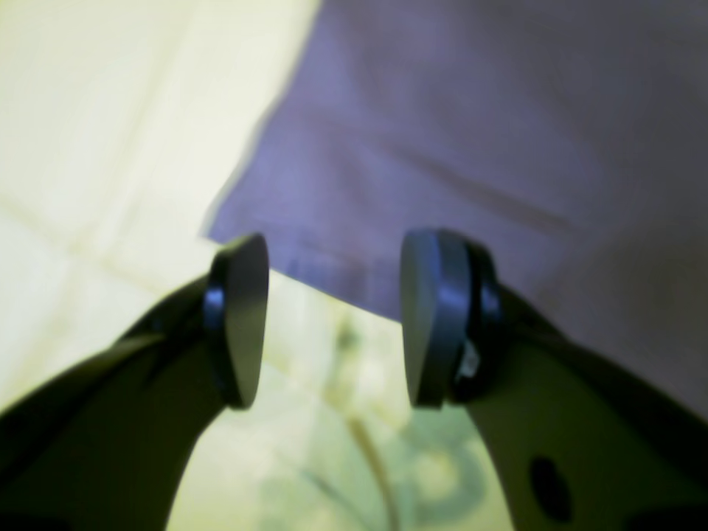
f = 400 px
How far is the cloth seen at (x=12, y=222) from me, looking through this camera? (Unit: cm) The cloth seen at (x=12, y=222) sits about 26.9 cm away.
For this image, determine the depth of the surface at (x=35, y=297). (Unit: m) Close to 0.262 m.
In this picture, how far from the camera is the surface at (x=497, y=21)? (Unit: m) It's 0.216 m away.
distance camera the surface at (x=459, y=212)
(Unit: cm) I'd estimate 21.5 cm.
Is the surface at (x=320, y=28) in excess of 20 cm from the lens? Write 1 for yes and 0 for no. 1
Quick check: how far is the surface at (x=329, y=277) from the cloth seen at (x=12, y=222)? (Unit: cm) Best guess: 22.9 cm.
